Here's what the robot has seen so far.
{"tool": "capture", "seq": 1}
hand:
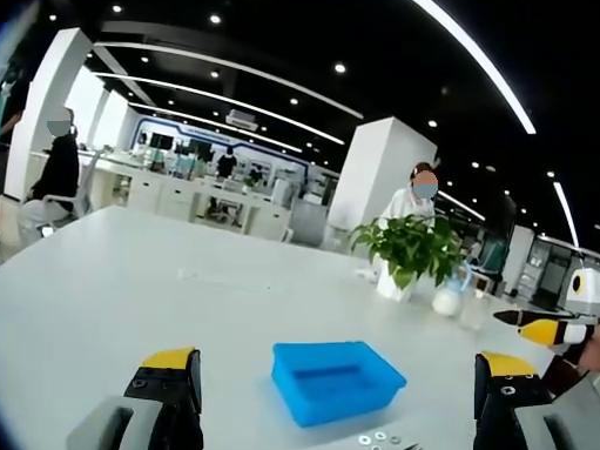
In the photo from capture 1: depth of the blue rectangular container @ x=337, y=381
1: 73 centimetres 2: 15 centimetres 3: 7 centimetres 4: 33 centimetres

4

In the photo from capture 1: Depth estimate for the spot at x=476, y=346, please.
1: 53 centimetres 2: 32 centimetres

1

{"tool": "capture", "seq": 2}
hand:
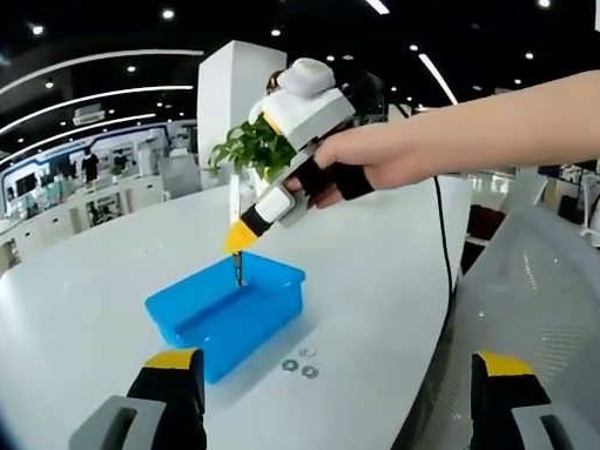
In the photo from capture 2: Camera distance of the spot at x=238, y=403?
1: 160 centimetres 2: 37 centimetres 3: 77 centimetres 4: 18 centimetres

4

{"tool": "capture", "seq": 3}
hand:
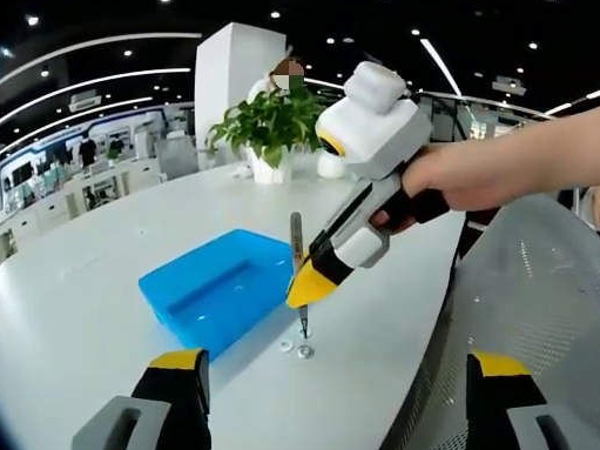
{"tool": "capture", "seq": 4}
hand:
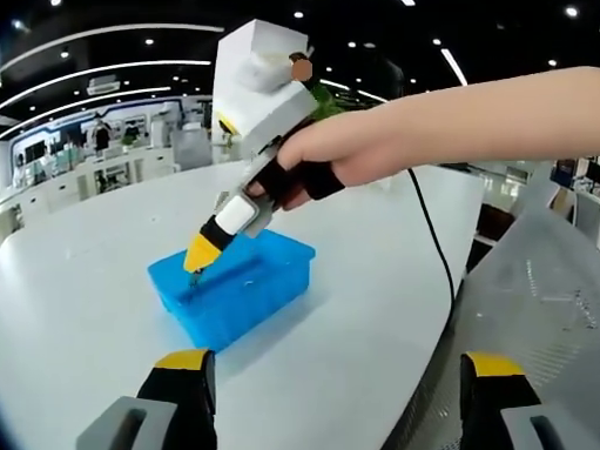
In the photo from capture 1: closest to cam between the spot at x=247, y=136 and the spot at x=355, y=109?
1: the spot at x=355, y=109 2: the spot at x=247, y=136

1

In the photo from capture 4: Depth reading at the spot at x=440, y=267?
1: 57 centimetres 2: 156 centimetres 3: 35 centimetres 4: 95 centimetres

3

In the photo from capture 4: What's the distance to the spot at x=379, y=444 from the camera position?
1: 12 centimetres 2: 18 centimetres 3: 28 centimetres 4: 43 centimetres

1

